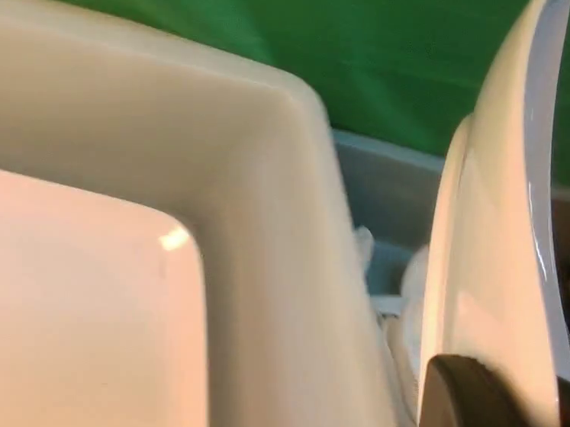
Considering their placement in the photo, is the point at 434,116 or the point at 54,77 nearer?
the point at 54,77

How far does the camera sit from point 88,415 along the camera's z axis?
357 mm

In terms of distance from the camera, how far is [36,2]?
36.7 cm

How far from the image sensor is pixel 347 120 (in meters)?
0.509

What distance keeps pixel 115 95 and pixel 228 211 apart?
131 mm

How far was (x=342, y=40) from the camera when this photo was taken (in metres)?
0.434

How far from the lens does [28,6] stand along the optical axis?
0.363 meters

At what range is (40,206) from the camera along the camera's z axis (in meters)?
0.389

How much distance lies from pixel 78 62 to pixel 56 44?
0.053ft

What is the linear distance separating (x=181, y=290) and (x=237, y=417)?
0.293 feet

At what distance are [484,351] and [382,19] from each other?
34.7cm

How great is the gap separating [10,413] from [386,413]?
0.628 feet

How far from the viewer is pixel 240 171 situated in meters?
0.481

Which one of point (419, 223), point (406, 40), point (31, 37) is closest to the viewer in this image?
point (31, 37)

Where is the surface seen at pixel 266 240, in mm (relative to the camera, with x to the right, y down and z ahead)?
(-12, 18, 458)

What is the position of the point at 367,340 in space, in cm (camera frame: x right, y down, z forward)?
(4.5, 6.9, 37.8)

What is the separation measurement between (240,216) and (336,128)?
98 millimetres

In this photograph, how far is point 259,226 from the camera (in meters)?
0.468

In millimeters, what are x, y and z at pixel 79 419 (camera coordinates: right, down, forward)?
(-108, 108, 354)

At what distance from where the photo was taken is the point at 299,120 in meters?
0.443

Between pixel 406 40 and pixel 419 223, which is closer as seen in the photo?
pixel 406 40

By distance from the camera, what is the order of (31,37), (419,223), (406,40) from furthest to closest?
(419,223) → (406,40) → (31,37)

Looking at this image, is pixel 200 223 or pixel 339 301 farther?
pixel 200 223
